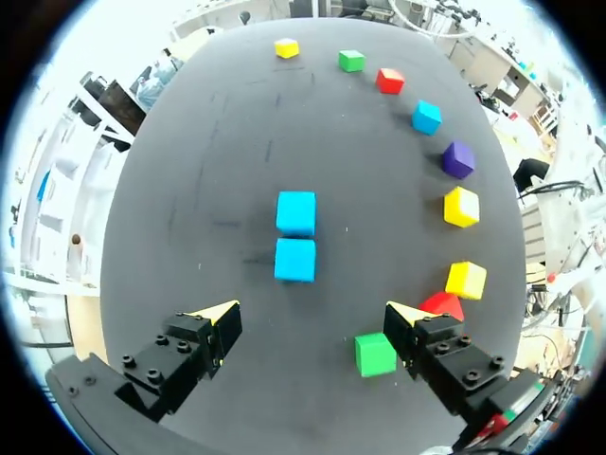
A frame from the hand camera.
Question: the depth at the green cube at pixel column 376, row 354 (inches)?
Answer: 5.3 inches

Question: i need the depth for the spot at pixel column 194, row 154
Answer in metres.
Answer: 0.216 metres

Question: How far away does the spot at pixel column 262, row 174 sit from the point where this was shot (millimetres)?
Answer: 203 millimetres

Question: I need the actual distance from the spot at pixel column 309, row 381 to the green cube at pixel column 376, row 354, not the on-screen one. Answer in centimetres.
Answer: 7.5 centimetres

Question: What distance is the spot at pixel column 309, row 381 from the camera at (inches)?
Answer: 6.1 inches

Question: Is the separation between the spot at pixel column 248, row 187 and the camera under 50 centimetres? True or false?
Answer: True

